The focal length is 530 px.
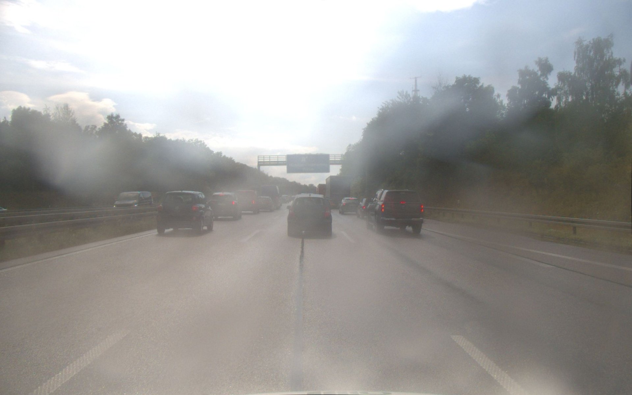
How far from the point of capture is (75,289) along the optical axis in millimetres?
8497

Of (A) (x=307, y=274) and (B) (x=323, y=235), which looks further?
(B) (x=323, y=235)

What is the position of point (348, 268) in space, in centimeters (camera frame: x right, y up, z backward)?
(59, -151, -1138)

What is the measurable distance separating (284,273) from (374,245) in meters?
6.81

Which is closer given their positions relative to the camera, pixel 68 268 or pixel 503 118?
pixel 68 268

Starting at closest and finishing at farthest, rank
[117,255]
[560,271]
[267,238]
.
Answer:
1. [560,271]
2. [117,255]
3. [267,238]

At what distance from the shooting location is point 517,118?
62172 millimetres

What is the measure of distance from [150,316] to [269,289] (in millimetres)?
2415

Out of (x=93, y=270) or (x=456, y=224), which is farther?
(x=456, y=224)

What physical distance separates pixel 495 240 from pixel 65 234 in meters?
14.4

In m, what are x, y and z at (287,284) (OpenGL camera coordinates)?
(-0.58, -1.49, -9.22)

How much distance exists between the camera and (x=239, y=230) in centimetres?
2385

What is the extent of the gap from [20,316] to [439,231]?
65.2 feet

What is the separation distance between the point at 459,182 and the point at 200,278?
45.4 meters

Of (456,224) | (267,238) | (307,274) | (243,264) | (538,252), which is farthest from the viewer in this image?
(456,224)

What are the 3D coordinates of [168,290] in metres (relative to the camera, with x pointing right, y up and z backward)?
(-2.47, -1.47, -8.55)

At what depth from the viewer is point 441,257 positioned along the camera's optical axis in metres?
13.5

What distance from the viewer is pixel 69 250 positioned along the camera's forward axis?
571 inches

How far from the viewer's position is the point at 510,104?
63.3 metres

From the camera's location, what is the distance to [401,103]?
7848cm

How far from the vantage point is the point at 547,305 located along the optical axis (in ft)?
24.9

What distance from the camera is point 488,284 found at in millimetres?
9414

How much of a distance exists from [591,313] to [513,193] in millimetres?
37508
